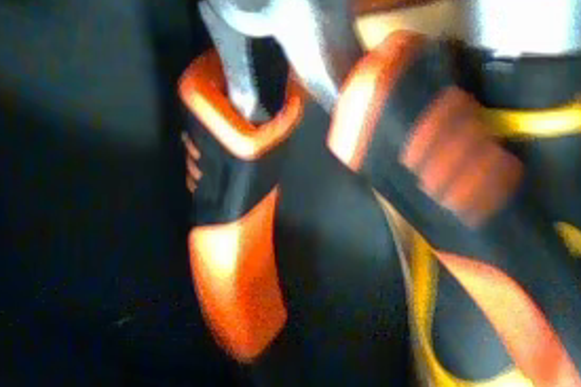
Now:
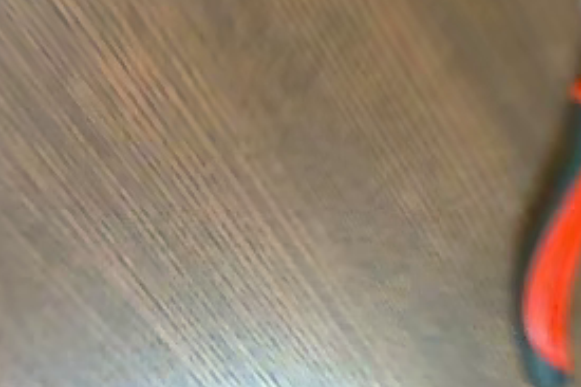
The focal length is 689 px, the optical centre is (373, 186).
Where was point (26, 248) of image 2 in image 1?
out of view
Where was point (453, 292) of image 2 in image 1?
out of view
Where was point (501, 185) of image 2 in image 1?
out of view
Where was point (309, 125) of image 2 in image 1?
out of view
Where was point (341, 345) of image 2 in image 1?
out of view
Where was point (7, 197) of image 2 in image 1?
out of view
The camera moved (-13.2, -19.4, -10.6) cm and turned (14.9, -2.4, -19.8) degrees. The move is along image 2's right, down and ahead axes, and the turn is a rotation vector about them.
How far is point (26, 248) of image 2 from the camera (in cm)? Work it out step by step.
In image 1: out of view, so can't triangulate
Estimated depth ≈ 16.5 cm
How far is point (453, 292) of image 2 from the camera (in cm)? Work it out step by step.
In image 1: out of view, so can't triangulate
Estimated depth ≈ 18.0 cm
